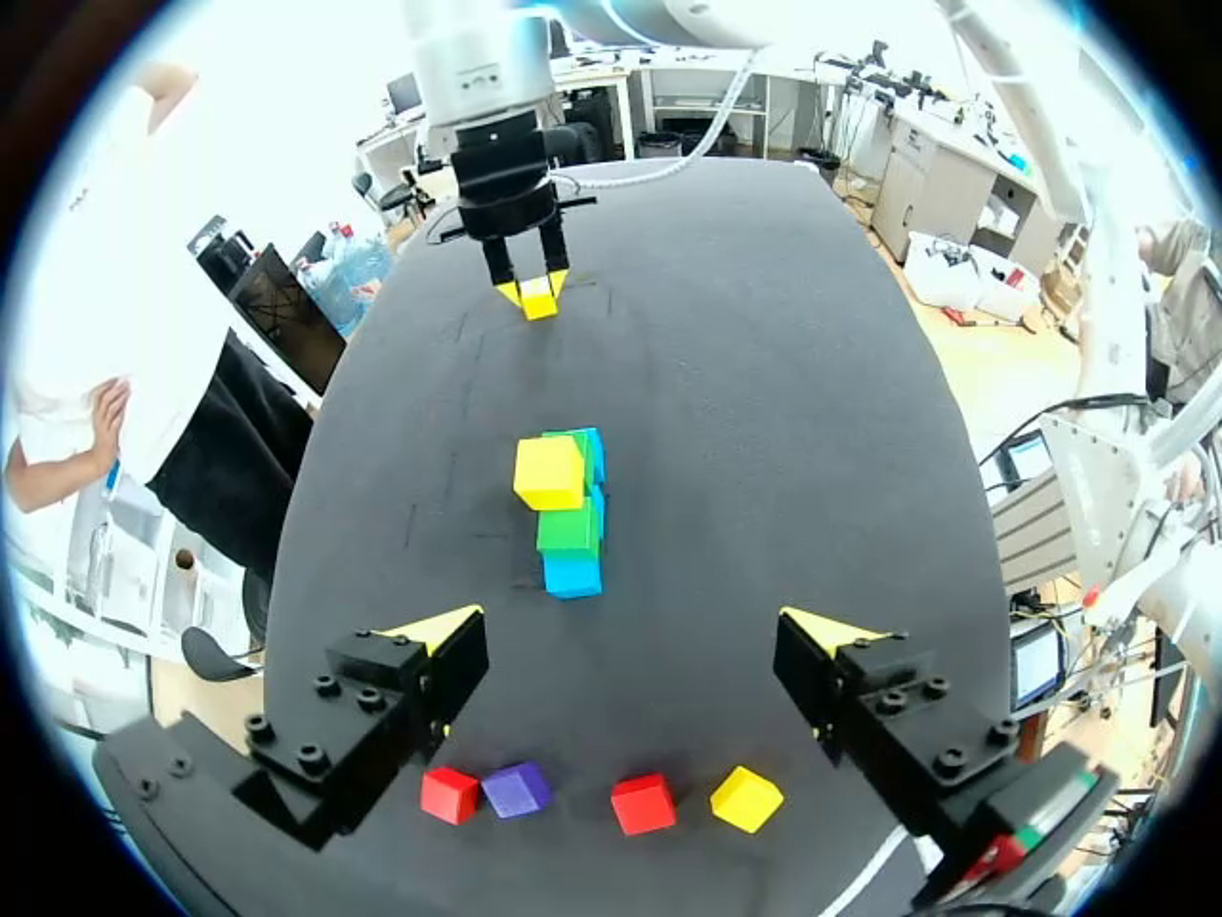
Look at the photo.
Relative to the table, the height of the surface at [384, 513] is 0 cm.
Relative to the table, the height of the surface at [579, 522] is 6 cm.
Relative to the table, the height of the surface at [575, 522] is 6 cm.
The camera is 27 cm above the table.
